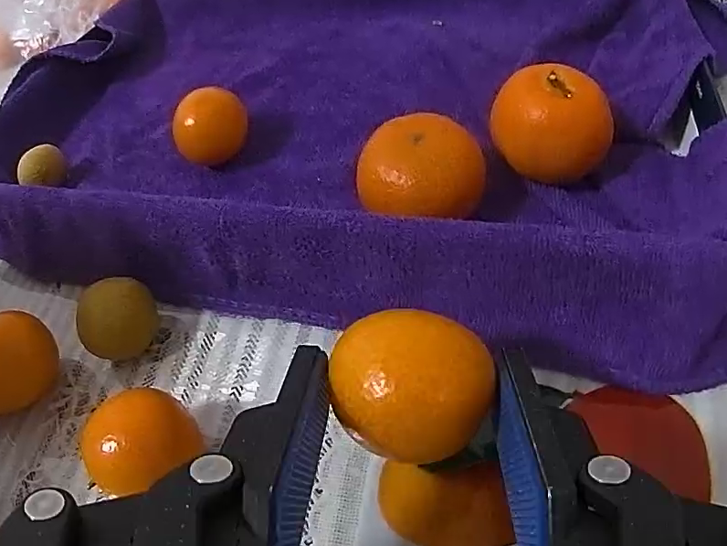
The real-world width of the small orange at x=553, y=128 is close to 40mm.
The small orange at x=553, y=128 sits 171mm from the camera.
